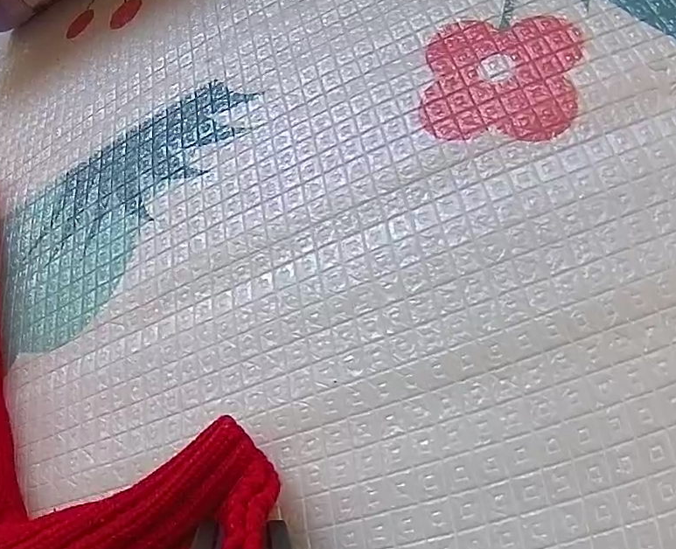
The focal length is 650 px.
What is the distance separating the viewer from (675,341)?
5.36 inches

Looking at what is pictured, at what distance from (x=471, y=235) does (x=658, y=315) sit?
54 millimetres

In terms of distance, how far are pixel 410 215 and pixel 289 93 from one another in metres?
0.078

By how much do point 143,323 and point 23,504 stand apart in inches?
3.12

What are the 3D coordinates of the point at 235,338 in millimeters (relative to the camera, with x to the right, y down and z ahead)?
(-31, 19, 192)

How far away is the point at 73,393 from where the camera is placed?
0.707ft

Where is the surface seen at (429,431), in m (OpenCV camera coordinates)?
(0.023, 0.037, 0.153)

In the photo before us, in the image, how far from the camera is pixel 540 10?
19.7 cm

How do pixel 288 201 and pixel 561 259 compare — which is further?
pixel 288 201

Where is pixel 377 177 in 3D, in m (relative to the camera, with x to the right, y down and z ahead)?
(0.012, -0.030, 0.196)

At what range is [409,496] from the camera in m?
0.148

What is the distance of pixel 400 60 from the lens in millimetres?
214

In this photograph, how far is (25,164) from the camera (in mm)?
308

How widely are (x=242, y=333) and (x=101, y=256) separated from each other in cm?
8.4

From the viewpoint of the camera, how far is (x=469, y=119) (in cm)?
19.0

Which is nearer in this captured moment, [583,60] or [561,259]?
[561,259]

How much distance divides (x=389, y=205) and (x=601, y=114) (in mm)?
68

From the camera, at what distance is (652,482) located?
0.409ft

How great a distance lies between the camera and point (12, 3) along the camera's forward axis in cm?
37.6

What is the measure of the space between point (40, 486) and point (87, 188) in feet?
0.425

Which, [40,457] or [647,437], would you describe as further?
[40,457]

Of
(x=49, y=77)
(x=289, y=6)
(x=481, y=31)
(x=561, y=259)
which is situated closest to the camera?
(x=561, y=259)

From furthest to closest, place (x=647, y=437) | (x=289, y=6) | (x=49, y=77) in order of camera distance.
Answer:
(x=49, y=77) > (x=289, y=6) > (x=647, y=437)
